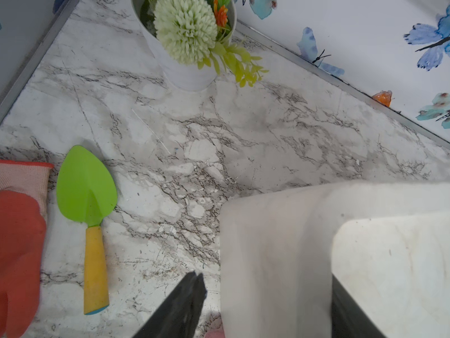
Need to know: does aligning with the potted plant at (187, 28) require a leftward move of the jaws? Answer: Yes.
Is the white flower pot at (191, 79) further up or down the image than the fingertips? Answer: Up.
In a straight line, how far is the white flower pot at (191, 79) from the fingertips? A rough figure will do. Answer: 29 cm.
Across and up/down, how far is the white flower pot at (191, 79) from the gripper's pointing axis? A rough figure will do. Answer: Left 10 cm; up 8 cm.
